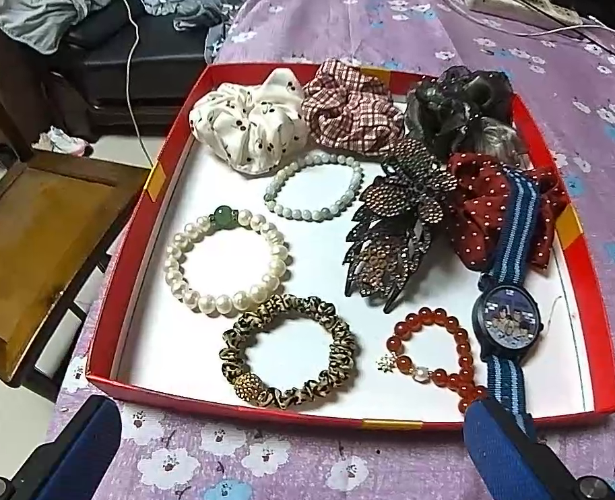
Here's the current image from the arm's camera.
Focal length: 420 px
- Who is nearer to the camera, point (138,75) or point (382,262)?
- Point (382,262)
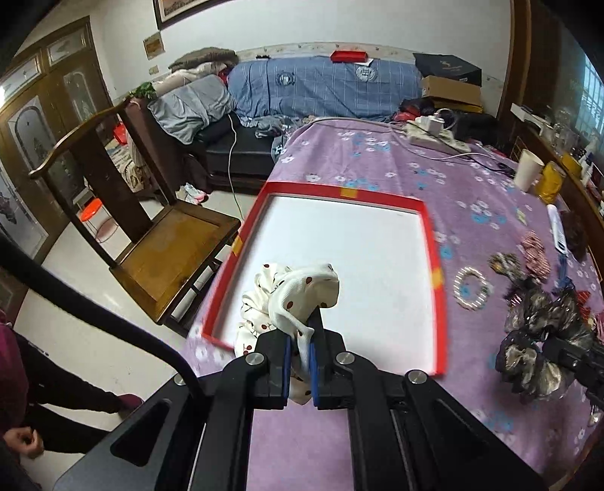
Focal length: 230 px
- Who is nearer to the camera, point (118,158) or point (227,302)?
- Point (227,302)
